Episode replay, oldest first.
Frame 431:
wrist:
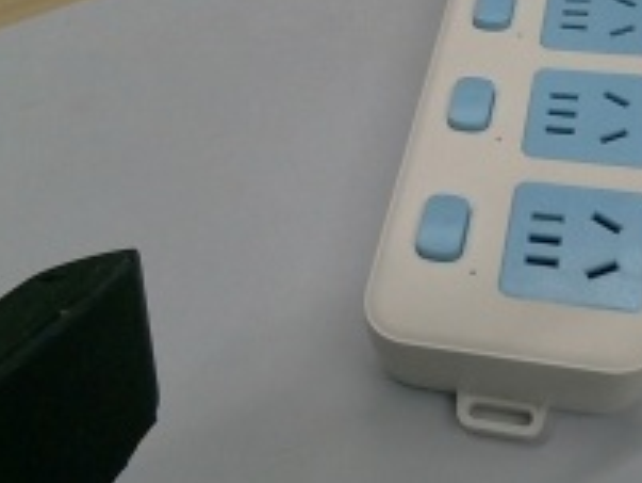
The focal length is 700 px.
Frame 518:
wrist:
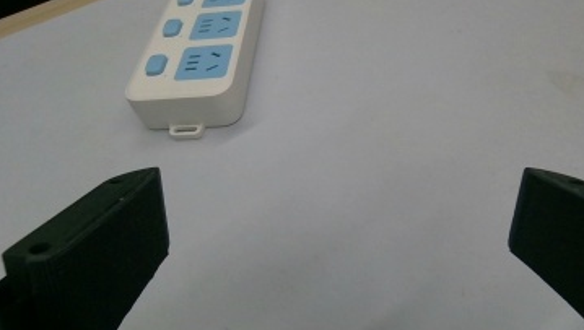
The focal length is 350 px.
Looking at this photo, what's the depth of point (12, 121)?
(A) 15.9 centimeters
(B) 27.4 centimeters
(B)
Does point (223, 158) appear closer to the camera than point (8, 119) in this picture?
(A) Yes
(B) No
(A)
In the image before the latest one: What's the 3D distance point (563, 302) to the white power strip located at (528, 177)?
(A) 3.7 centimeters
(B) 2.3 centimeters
(A)
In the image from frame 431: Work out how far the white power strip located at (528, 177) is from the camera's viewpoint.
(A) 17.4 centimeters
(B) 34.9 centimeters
(A)
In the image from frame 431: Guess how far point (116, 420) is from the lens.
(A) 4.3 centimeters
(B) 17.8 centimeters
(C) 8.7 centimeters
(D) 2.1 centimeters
(C)
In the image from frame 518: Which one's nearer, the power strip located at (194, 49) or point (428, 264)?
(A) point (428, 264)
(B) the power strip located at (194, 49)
(A)
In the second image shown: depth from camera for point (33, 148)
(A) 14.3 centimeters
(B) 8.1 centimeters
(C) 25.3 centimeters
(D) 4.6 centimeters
(C)
